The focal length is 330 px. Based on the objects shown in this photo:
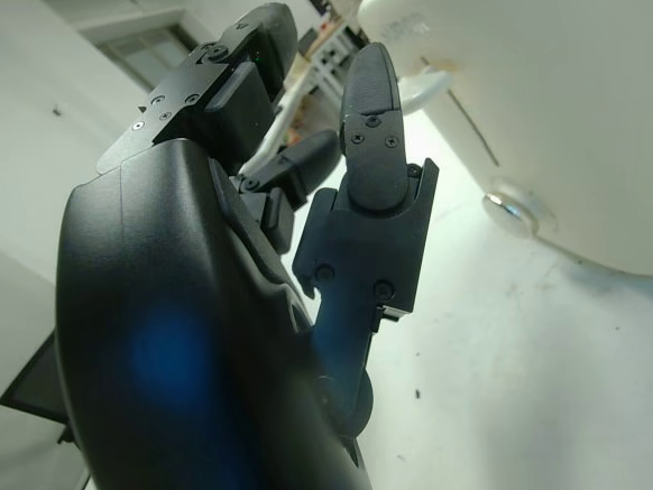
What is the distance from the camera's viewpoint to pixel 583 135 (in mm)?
88

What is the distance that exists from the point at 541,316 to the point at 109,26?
287.8 cm

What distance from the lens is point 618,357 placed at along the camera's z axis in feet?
0.36

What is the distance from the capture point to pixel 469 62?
9.4 cm

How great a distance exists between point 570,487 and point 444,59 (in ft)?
0.42

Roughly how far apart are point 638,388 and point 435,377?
7.0cm

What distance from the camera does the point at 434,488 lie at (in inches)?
4.89

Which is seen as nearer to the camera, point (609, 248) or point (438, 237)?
point (609, 248)

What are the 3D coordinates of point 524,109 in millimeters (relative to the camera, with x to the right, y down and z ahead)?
(56, -38, 94)

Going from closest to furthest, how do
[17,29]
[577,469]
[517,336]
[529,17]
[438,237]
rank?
[529,17] → [577,469] → [517,336] → [438,237] → [17,29]

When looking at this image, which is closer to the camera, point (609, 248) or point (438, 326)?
point (609, 248)

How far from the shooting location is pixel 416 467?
0.13 m

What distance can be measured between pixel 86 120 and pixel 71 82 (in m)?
0.23

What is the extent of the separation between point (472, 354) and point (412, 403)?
1.36 inches

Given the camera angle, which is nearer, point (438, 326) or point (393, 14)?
point (393, 14)

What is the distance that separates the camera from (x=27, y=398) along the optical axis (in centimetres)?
87.1

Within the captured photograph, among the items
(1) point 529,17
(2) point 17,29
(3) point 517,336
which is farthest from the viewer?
(2) point 17,29

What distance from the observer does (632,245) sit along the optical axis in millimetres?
107

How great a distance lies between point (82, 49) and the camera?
1.79m

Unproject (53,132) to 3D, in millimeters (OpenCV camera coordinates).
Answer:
(-1311, -538, 1515)

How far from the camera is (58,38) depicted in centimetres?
169.3

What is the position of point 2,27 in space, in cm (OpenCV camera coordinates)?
(-158.3, -106.3, 146.6)

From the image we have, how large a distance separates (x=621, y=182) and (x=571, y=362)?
0.206ft
